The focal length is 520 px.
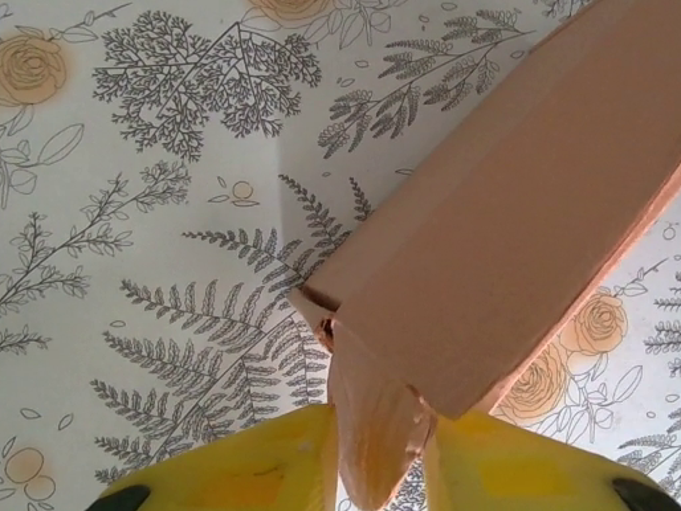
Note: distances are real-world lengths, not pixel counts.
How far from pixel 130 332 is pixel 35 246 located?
0.153ft

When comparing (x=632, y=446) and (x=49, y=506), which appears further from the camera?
(x=632, y=446)

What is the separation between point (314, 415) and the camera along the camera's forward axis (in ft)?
0.281

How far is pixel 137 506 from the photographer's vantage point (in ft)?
0.206

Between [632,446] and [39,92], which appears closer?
[39,92]

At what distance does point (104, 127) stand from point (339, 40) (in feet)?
0.325

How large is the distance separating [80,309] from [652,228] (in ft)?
0.799

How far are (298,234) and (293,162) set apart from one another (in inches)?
1.16

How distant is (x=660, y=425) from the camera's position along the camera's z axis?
226 mm

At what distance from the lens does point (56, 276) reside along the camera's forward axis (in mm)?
196

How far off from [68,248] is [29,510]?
95mm

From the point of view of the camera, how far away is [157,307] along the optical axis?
20.0 centimetres

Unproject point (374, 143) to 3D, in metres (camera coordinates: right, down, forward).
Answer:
(0.014, -0.046, 0.212)

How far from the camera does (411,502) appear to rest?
0.690 feet

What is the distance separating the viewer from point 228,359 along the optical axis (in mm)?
203

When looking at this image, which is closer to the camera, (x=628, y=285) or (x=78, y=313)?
(x=78, y=313)

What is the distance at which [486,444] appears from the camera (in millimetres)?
74

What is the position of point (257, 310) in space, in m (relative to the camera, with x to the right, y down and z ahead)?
(-0.032, 0.021, 0.205)

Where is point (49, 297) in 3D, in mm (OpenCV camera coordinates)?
(-107, 15, 195)

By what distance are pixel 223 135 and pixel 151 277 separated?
6.1 cm

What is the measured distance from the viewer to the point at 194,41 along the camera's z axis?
0.669ft
